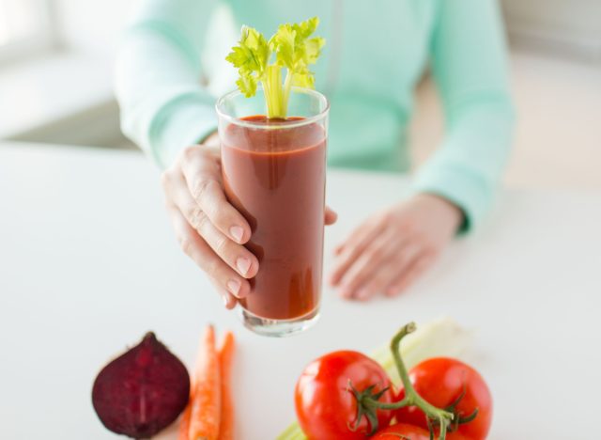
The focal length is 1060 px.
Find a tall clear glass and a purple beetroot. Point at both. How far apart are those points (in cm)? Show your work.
Tall clear glass: at (278, 204), depth: about 64.5 cm
Purple beetroot: at (141, 390), depth: about 66.5 cm
Offset in the image plane: about 14.6 cm
Depth offset = 66.5 - 64.5 = 2.0 cm
Straight-line distance = sqrt(offset in the image plane^2 + depth offset^2) = sqrt(14.6^2 + 2.0^2) = 14.7 cm
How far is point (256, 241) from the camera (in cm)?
66.2
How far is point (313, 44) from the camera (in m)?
0.605
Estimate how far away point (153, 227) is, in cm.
90.8
